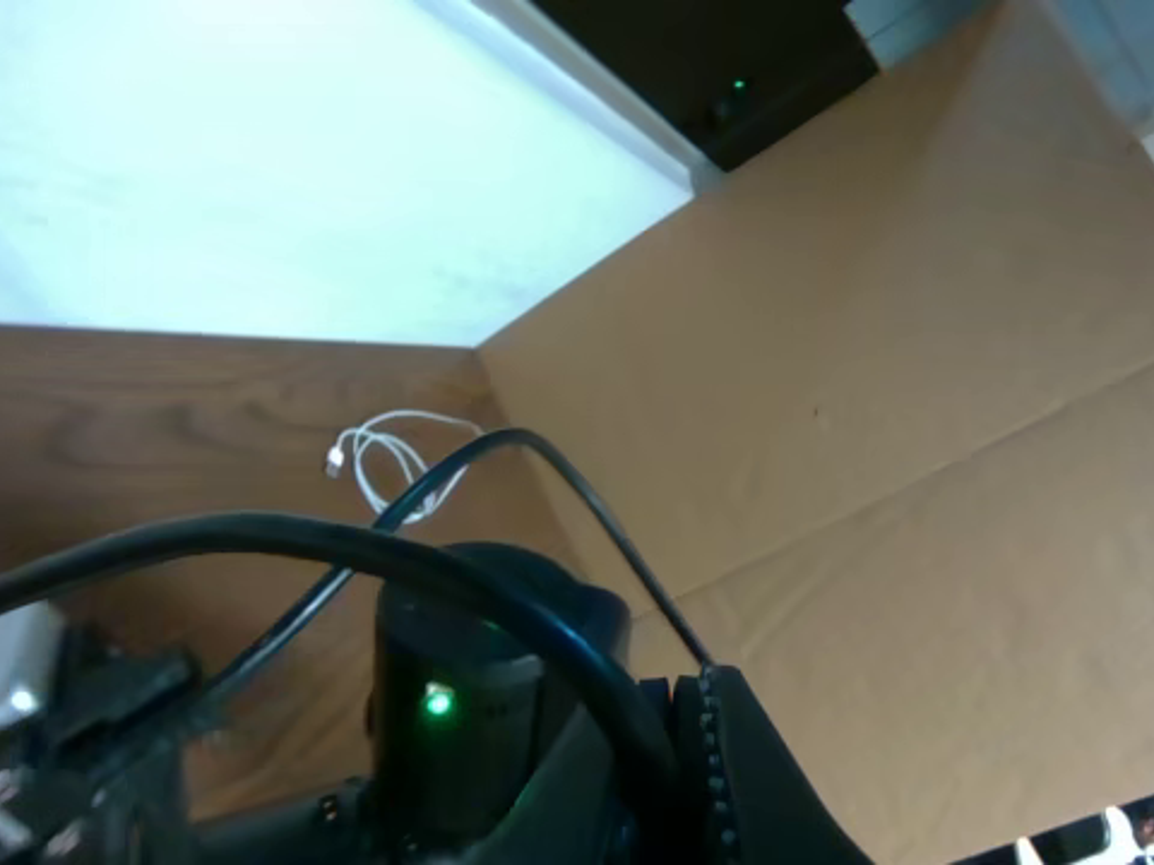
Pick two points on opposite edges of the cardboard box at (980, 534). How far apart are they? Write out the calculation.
Actual span ≈ 79.1 cm
Endpoints: (751, 163), (1140, 793)
Apparent span = √((1140 - 751)² + (793 - 163)²) = 740 px
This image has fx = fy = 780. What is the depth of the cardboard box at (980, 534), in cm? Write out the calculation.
Depth = focal length · actual span / apparent span = 780 · 79.1 / 740 = 83.4 cm
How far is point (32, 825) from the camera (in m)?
0.168
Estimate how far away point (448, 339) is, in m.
0.965
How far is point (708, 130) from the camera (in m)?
0.901
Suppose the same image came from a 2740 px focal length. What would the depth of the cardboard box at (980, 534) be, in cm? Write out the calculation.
Depth = focal length · actual span / apparent span = 2740 · 79.1 / 740 = 292.9 cm
